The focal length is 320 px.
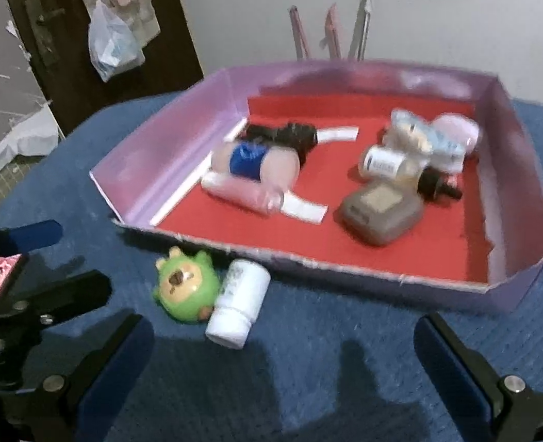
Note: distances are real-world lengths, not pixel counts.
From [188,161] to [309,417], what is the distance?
0.919 ft

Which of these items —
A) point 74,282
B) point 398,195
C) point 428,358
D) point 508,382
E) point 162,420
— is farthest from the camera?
point 398,195

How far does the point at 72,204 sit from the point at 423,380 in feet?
1.341

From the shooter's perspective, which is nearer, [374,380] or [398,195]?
[374,380]

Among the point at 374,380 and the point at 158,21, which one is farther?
the point at 158,21

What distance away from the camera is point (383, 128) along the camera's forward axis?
0.980 ft

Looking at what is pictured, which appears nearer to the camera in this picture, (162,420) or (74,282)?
(74,282)

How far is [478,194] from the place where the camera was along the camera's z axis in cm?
20.8

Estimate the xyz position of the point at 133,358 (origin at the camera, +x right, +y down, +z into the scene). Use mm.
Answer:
(-44, 43, 87)

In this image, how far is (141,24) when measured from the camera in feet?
3.367

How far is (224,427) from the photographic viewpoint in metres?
0.142

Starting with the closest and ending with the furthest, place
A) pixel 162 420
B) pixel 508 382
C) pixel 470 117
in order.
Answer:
pixel 508 382 < pixel 162 420 < pixel 470 117

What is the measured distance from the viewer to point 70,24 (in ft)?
2.493

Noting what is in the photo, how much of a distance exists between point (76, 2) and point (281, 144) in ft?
3.546

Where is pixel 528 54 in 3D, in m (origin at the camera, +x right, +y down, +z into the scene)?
(0.961, -0.635, 0.768)

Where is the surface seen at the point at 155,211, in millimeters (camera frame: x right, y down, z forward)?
(-110, -9, 287)

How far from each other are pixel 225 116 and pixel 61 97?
2.674 feet

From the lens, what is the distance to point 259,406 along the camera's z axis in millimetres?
147

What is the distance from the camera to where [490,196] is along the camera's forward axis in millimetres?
204

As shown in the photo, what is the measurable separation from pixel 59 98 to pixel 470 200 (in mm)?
1111

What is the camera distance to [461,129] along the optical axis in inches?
9.04

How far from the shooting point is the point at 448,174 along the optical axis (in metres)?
0.228

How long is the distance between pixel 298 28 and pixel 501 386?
4.445 feet
